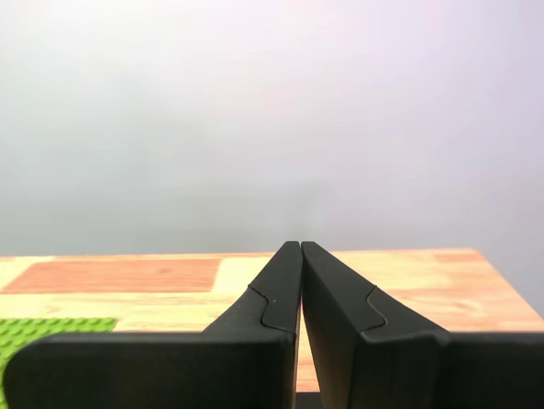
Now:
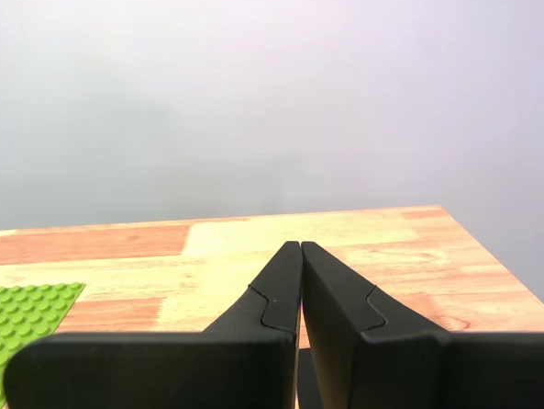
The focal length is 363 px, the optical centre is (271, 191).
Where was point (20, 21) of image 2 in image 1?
[68, 52]
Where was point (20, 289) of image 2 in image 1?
[57, 320]
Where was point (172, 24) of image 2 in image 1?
[207, 54]
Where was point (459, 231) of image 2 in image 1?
[496, 279]
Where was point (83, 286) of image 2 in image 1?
[115, 321]
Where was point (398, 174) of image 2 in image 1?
[430, 203]
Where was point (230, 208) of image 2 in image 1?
[258, 232]
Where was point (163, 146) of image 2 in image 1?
[195, 170]
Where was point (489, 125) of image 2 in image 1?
[528, 156]
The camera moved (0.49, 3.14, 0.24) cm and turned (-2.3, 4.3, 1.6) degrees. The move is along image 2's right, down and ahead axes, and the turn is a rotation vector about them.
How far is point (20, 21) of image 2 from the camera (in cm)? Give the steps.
Match in image 1: (68, 52)
Lens distortion: small
Without the rotation = (68, 52) rotated by (2.3, -4.3, -1.6) degrees = (22, 34)
Parallax in y = 34 - 21 = 13 px
Pixels from centre = 34 - 191 = -157 px
Depth = (focal length * move down - pixels from centre * move ahead) / parallax = (363 * 3.14 - (-157) * 0.24) / 13 = (1139.82 - (-37.68)) / 13 = 1177.5 / 13 = 90.6 cm
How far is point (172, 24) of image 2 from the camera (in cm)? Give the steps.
Match in image 1: (207, 54)
Lens distortion: small
Without the rotation = (207, 54) rotated by (2.3, -4.3, -1.6) degrees = (173, 37)
Parallax in y = 37 - 24 = 13 px
Pixels from centre = 37 - 191 = -154 px
Depth = (focal length * move down - pixels from centre * move ahead) / parallax = (363 * 3.14 - (-154) * 0.24) / 13 = (1139.82 - (-36.96)) / 13 = 1176.78 / 13 = 90.5 cm
